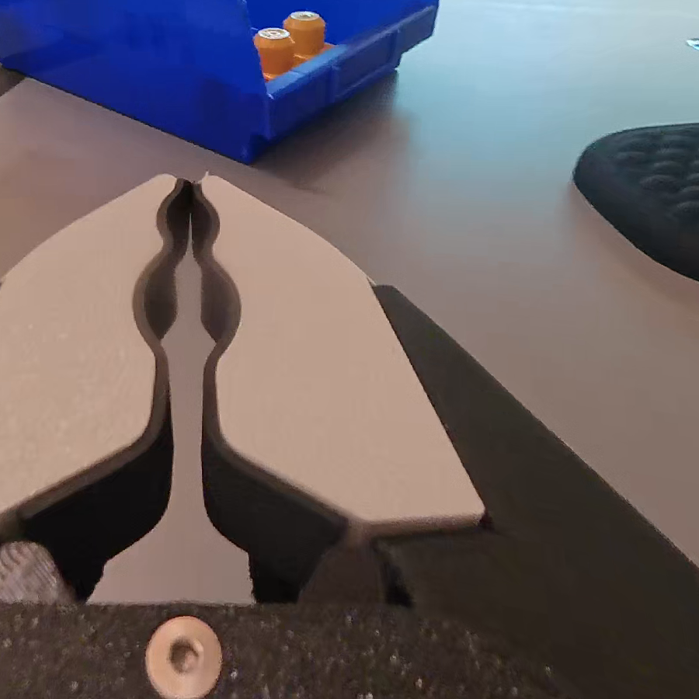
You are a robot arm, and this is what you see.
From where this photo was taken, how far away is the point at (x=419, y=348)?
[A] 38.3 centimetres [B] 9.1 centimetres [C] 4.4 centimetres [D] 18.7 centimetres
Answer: B
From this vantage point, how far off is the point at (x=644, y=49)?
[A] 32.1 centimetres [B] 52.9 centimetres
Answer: B
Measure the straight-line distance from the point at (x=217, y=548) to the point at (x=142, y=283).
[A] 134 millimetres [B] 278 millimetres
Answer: A
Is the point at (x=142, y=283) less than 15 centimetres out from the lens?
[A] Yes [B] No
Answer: A
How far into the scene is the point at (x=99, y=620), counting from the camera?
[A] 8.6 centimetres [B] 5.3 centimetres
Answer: B
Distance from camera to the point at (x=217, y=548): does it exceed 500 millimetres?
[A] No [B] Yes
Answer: A
